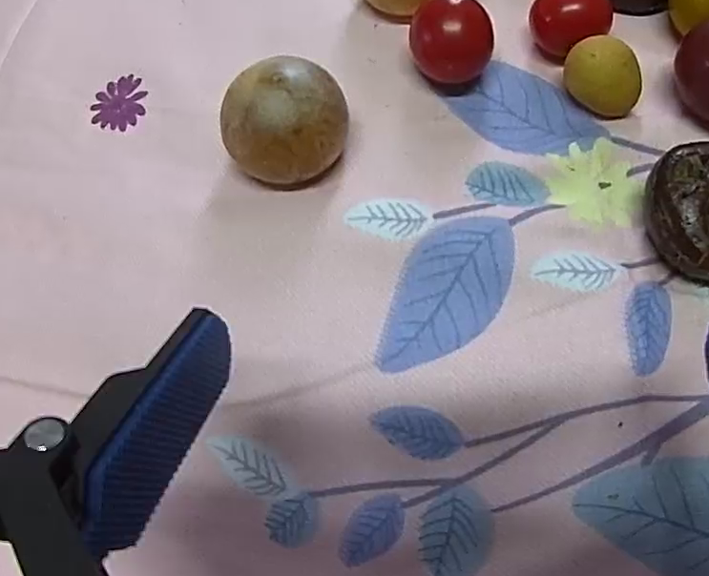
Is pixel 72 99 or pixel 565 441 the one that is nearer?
pixel 565 441

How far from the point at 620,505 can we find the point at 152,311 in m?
0.137

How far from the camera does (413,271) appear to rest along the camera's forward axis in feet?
0.539

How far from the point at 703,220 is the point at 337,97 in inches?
4.43

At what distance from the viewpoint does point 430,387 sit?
15.0cm

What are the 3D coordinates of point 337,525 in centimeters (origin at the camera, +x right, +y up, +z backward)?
(-0.6, -6.1, -14.1)

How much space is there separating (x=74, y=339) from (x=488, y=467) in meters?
0.125

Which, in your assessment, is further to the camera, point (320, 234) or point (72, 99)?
point (72, 99)

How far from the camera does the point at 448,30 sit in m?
0.174

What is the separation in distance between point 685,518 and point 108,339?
164 mm

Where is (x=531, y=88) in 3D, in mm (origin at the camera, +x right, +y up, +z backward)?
(61, 69, -188)

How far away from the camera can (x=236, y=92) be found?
165 millimetres

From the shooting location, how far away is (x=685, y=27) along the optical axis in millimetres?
176

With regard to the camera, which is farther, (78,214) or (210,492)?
(78,214)

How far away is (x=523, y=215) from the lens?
16.7 cm

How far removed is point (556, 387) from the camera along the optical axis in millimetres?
144

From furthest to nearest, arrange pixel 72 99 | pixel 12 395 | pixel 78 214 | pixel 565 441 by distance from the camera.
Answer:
pixel 72 99 > pixel 78 214 > pixel 12 395 > pixel 565 441

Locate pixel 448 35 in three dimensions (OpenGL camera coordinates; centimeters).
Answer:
(2.9, 8.1, -17.4)

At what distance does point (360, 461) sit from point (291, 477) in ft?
0.060

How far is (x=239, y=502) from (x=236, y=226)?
0.266 feet

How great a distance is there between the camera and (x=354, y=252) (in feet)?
0.553

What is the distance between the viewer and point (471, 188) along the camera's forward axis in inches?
6.83

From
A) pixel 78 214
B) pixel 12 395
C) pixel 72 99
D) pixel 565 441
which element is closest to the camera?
pixel 565 441
